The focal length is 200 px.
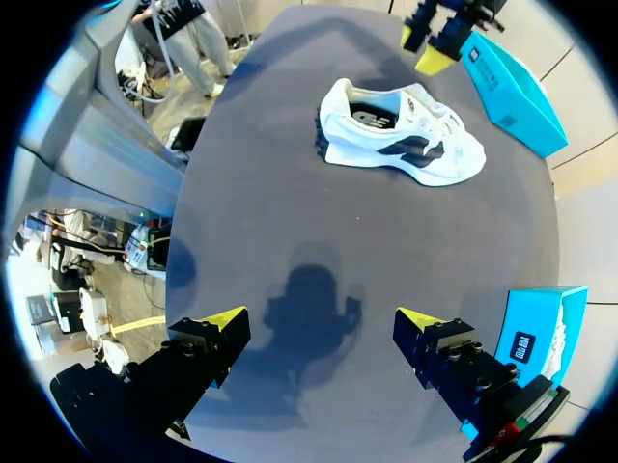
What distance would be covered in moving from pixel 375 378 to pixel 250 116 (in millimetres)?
493

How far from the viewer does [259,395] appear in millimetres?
248

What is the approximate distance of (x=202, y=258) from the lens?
0.275 meters

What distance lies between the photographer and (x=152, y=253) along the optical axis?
0.722m

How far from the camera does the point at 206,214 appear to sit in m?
0.284

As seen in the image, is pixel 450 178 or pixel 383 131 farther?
pixel 450 178

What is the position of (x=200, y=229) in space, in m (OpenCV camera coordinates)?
(-0.193, -0.013, 0.281)

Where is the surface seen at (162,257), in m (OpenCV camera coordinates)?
(-0.757, 0.094, 0.742)

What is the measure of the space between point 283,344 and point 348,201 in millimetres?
229

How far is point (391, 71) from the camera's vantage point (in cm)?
32.6

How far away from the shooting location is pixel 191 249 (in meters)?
0.277

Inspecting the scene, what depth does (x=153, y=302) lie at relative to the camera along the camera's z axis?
39.34 inches

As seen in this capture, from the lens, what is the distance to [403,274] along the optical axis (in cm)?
27.5

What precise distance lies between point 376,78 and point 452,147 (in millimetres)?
241

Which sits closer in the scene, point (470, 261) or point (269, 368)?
point (269, 368)

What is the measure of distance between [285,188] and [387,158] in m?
0.155

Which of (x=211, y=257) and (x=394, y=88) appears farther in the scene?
(x=394, y=88)

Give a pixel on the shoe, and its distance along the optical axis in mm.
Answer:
(401,135), 208 mm
